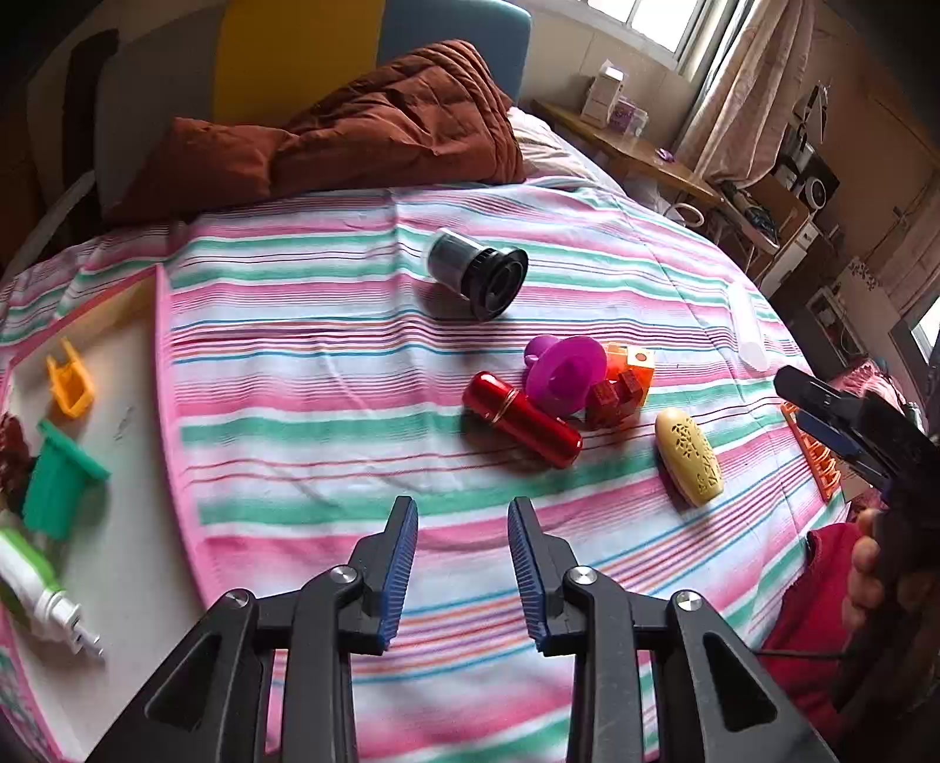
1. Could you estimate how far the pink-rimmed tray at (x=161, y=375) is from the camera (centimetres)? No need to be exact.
14
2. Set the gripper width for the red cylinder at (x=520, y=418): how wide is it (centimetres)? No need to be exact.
2
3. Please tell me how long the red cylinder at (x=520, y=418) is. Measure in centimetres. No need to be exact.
7
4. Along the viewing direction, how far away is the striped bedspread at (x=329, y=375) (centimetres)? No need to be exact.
20
